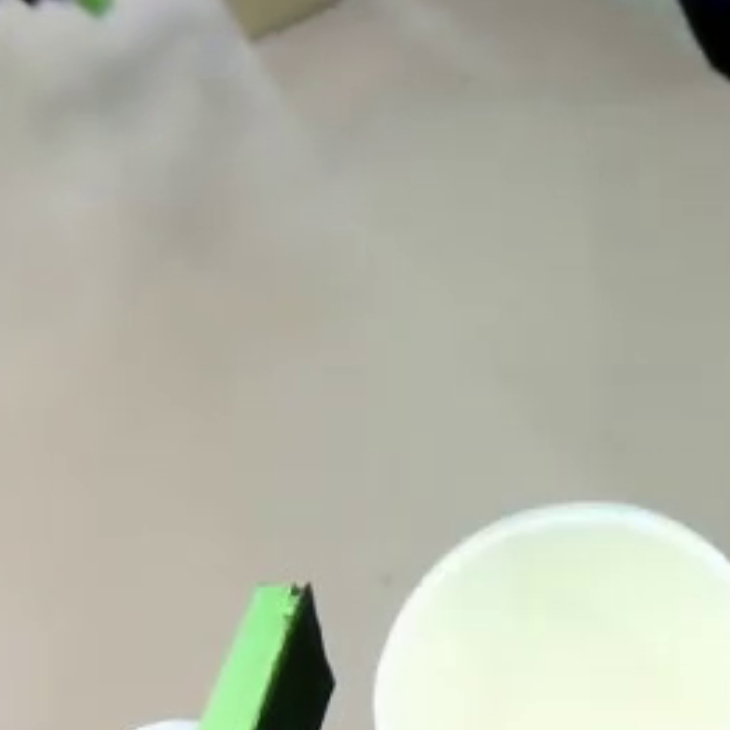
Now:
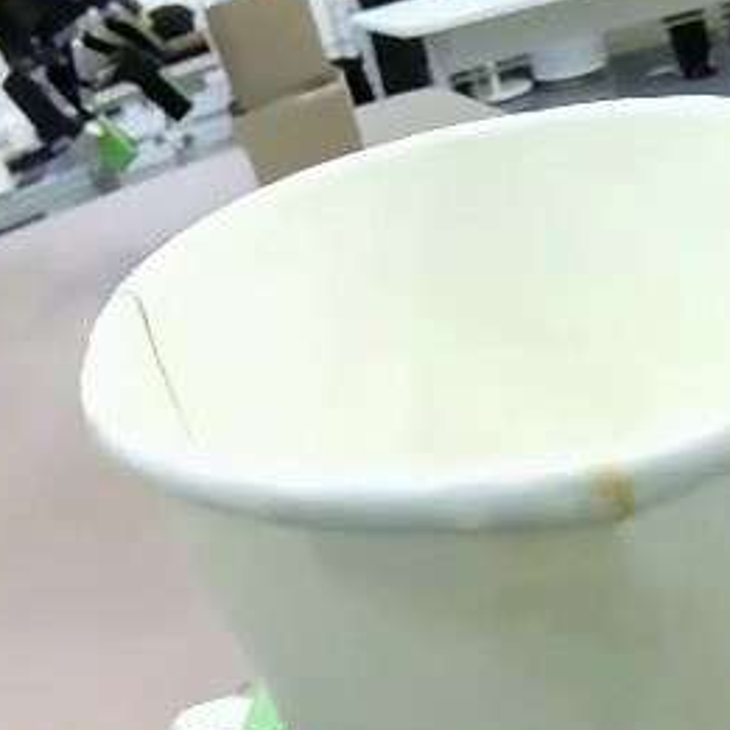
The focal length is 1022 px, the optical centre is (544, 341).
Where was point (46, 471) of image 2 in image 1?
[105, 348]
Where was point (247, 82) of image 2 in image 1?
out of view
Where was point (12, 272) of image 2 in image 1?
out of view
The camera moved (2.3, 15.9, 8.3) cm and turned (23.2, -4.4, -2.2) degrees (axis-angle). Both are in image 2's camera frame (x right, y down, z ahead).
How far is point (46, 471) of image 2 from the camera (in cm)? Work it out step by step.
Match in image 1: (105, 348)
Lens distortion: too large to triangulate
Estimated depth ≈ 45.7 cm
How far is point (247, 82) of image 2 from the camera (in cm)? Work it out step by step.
Match in image 1: out of view, so can't triangulate
Estimated depth ≈ 77.1 cm
